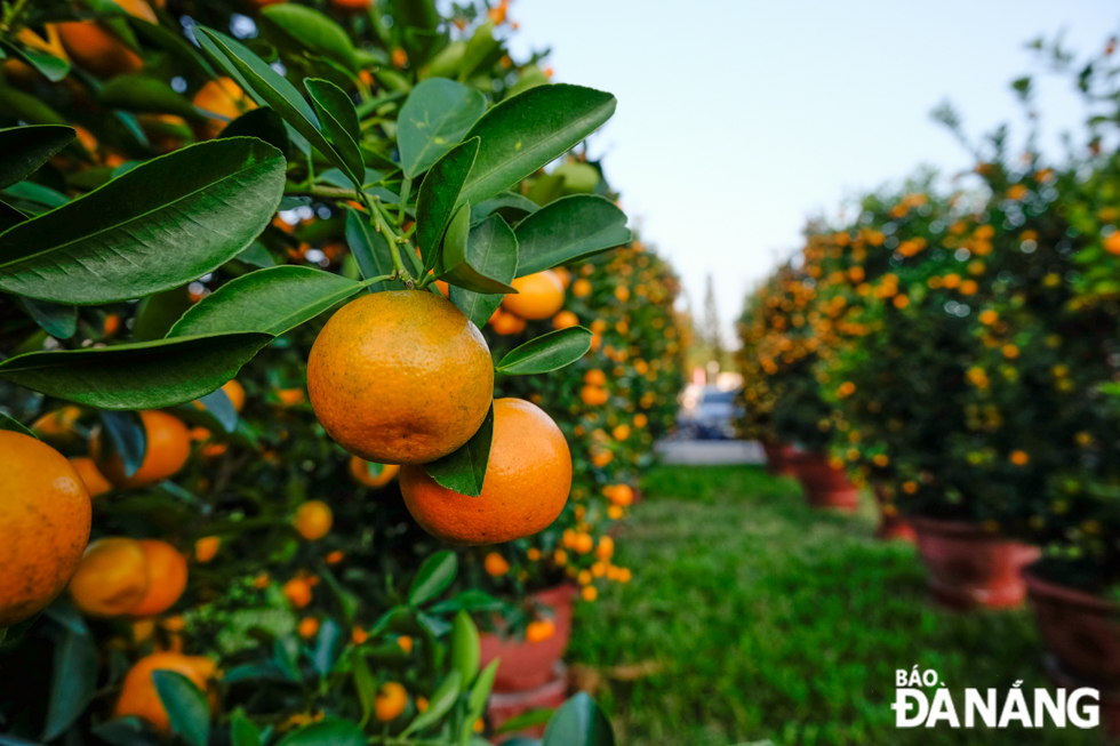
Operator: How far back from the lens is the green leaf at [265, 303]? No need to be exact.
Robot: 228 millimetres
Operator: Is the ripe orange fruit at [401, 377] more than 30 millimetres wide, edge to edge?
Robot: yes
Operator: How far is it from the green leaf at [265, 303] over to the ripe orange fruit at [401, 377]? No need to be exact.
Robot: 48 millimetres
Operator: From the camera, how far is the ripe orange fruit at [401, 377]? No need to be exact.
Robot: 227 millimetres
